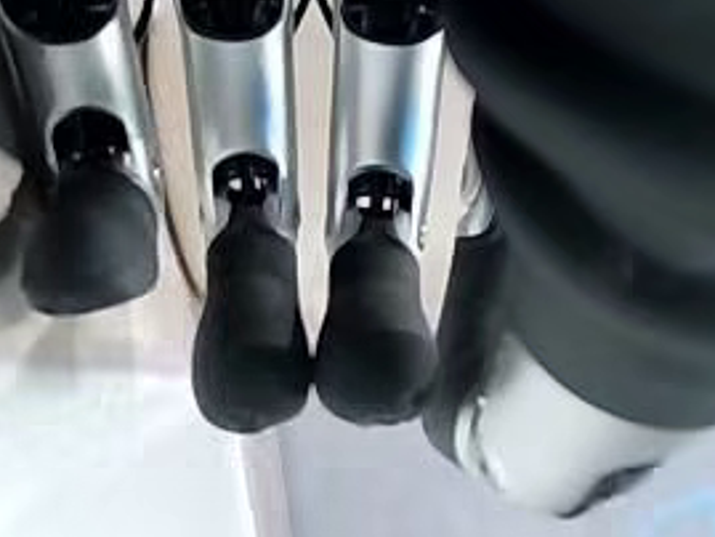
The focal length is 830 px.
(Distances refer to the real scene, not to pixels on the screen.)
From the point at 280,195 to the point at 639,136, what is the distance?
0.291 feet

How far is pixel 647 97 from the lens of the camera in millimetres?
60

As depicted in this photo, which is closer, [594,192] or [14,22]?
[594,192]

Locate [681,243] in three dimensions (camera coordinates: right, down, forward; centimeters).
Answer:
(2.5, -0.2, 6.7)

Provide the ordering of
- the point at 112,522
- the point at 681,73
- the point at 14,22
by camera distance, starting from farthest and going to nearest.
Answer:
the point at 112,522 > the point at 14,22 > the point at 681,73

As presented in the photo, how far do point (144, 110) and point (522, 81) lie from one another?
76 millimetres

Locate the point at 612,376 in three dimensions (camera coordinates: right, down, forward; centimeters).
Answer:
(2.7, 1.1, 8.9)

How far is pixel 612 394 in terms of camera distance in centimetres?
9.2

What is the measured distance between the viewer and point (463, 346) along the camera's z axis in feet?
0.39

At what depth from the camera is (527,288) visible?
9.0cm

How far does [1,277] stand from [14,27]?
33 millimetres

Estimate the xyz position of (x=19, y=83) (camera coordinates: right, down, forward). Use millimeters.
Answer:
(-46, -25, 114)

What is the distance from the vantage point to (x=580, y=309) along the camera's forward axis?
84mm

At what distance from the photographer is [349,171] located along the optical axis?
13.5 centimetres

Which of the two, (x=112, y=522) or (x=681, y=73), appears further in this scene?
(x=112, y=522)

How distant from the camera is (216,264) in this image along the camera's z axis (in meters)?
0.14

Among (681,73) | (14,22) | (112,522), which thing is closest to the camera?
(681,73)

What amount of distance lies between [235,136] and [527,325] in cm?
6.2

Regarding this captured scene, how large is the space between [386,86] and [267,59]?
18 mm

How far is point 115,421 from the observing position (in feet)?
0.47

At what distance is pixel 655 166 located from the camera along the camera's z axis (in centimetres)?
6.3

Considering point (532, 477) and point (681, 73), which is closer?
point (681, 73)
